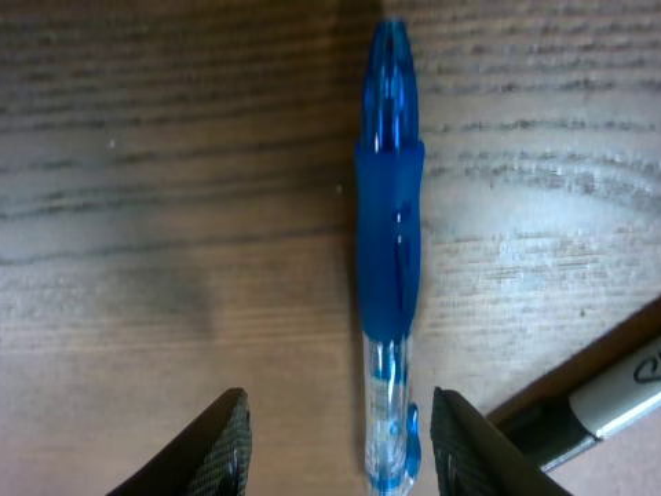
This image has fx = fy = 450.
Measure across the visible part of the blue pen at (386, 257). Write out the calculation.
Physical size ≈ 1.1 cm
Edges: (358, 257), (419, 257)
Size in the image = 419 - 358 = 61 px
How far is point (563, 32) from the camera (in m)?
0.066
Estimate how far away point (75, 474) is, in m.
0.146
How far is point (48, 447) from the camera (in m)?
0.136
